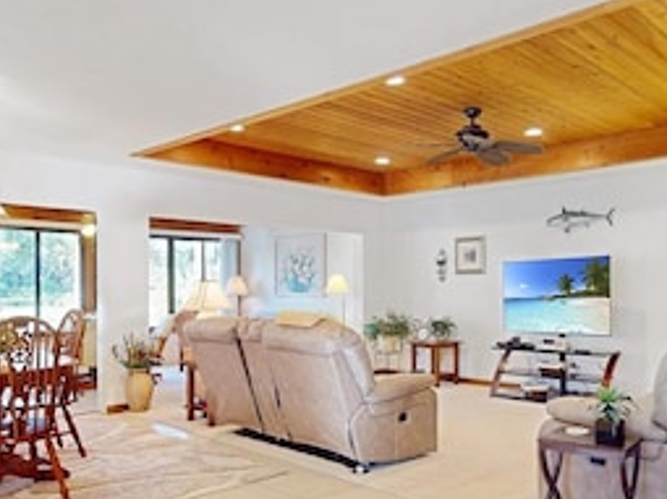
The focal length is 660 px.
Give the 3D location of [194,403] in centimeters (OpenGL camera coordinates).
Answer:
(-123, -145, -628)

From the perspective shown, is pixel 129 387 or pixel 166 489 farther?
pixel 129 387

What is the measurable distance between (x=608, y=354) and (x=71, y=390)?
4.94 meters

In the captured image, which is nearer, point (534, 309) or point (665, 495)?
point (665, 495)

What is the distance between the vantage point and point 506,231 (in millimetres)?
7641

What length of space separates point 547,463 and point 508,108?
3.20 m

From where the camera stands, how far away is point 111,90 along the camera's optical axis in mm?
4311

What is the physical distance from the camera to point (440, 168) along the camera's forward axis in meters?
7.98

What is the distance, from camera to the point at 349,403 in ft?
13.6

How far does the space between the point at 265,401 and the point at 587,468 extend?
96.8 inches

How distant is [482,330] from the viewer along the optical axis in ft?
25.7

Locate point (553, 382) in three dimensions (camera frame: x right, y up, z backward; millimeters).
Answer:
(2365, -1429, -6727)

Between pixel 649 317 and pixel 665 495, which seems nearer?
pixel 665 495

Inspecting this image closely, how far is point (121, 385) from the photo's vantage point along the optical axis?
6.61 metres

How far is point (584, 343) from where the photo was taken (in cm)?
672

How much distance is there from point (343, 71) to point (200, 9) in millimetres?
996

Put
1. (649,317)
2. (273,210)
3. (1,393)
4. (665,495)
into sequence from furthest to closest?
(273,210) → (649,317) → (1,393) → (665,495)

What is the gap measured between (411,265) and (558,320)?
2.37 metres

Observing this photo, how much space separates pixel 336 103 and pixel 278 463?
2.78 m

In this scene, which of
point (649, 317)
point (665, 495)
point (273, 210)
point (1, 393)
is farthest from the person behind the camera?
point (273, 210)

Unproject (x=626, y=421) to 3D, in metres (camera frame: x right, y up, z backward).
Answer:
(1.41, -0.83, -2.98)

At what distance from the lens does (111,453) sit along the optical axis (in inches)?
193

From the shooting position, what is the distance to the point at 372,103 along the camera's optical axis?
5.31 m
